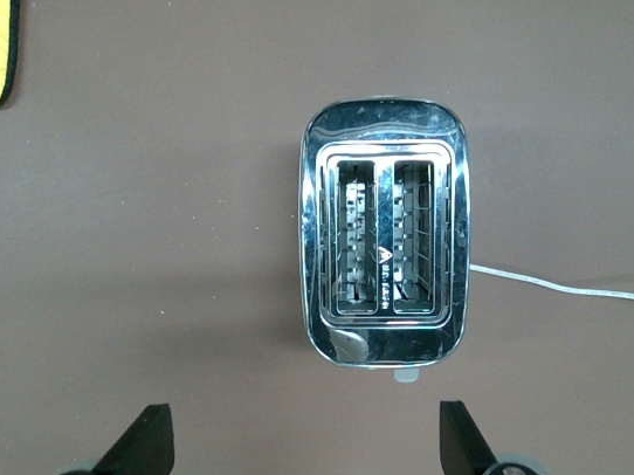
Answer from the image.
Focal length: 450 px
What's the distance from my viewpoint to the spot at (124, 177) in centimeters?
It's 60.9 cm away.
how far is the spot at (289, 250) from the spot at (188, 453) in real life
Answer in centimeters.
About 32.0 cm.
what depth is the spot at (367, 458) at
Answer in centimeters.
Close to 61.2 cm.
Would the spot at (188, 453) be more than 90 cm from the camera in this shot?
No
